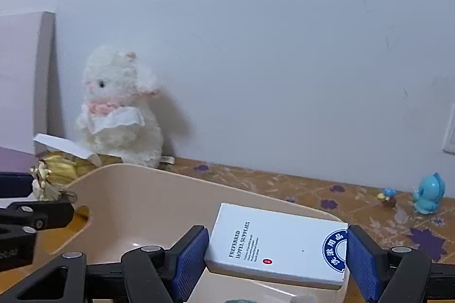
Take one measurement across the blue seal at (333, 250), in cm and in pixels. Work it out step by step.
True size ≈ 1.4 cm
Opposite edges: (333, 268), (335, 231)
Size in the image = √((335 − 333)² + (268 − 231)²) = 37 px
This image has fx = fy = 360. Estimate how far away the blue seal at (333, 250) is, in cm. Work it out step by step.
Depth = focal length × true size / size in the image = 360 × 1.4 / 37 = 13.6 cm
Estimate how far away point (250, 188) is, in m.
0.601
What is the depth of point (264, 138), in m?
0.638
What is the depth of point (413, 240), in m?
0.499
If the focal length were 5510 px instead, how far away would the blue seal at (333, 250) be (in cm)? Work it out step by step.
Depth = focal length × true size / size in the image = 5510 × 1.4 / 37 = 208.5 cm
